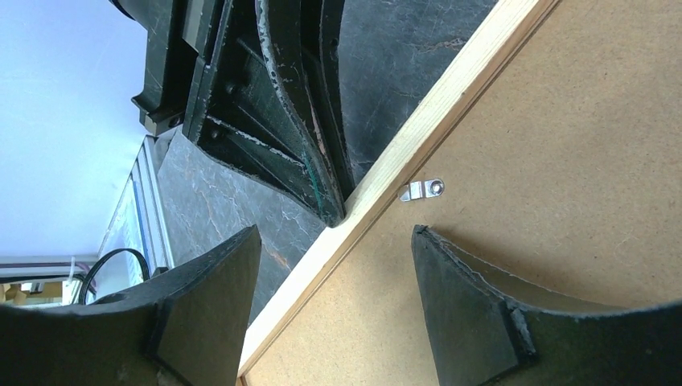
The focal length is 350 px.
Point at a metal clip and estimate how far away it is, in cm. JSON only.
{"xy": [420, 189], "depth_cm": 15.4}
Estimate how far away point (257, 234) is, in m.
0.14
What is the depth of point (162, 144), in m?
0.47
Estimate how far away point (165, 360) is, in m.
0.07
